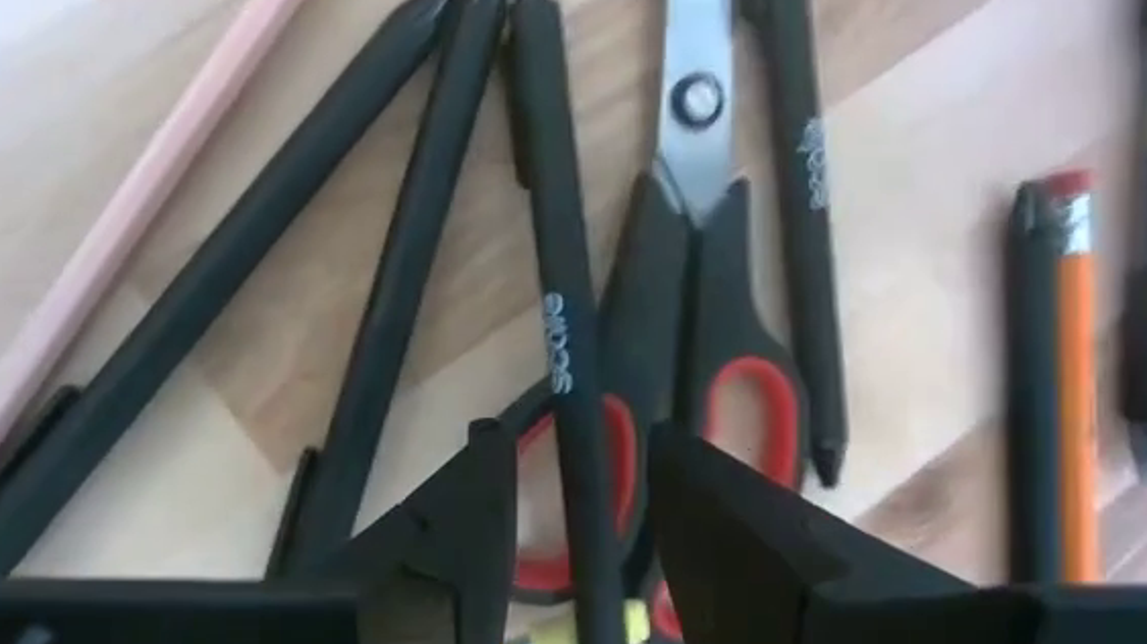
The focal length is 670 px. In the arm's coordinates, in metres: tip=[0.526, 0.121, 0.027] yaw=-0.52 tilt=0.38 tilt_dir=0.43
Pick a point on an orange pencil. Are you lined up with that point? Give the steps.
Orange pencil: at (1076, 371)
Spot straight below the gripper: (552, 421)
Gap right in the image ≈ 0.131 m
Gap up in the image ≈ 0.007 m
Image right, in the arm's axes = (cos(yaw), sin(yaw)) = (cos(-0.52), sin(-0.52)) = (0.868, -0.497)
Image up, in the arm's axes = (-sin(yaw), cos(yaw)) = (0.497, 0.868)
Move = gap right × image right + gap up × image up = 0.131 × (0.868, -0.497) + 0.007 × (0.497, 0.868) = (0.117, -0.059) m
New position = tip + move = (0.526, 0.121) + (0.117, -0.059) = (0.643, 0.062) m
Distance to move = √(0.117² + (-0.059)²) = 0.131 m
Lined up (within 0.02 m)? 0.131 ≥ 0.02, so no
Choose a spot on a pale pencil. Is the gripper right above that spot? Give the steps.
Pale pencil: at (133, 229)
Spot straight below the gripper: (552, 421)
Gap right in the image ≈ -0.077 m
Gap up in the image ≈ 0.036 m
Image right, in the arm's axes = (cos(yaw), sin(yaw)) = (cos(-0.52), sin(-0.52)) = (0.868, -0.497)
Image up, in the arm's axes = (-sin(yaw), cos(yaw)) = (0.497, 0.868)
Move = gap right × image right + gap up × image up = -0.077 × (0.868, -0.497) + 0.036 × (0.497, 0.868) = (-0.049, 0.070) m
New position = tip + move = (0.526, 0.121) + (-0.049, 0.070) = (0.477, 0.191) m
Distance to move = √((-0.049)² + 0.070²) = 0.085 m
Lined up (within 0.02 m)? 0.085 ≥ 0.02, so no
